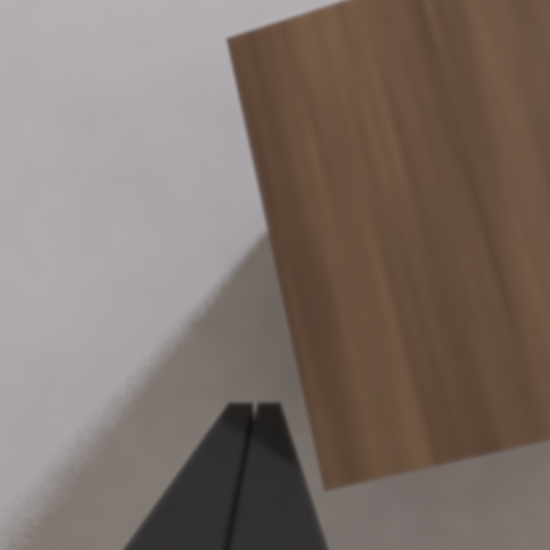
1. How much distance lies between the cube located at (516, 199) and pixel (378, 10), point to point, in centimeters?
Around 3.0 cm.
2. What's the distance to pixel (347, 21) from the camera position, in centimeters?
Roughly 9.4 cm.
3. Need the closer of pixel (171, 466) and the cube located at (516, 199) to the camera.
The cube located at (516, 199) is the nearer one.
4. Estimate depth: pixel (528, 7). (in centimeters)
That's 8.8 cm.
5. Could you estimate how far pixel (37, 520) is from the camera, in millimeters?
158 mm.
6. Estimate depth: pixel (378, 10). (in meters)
Estimated at 0.093 m.
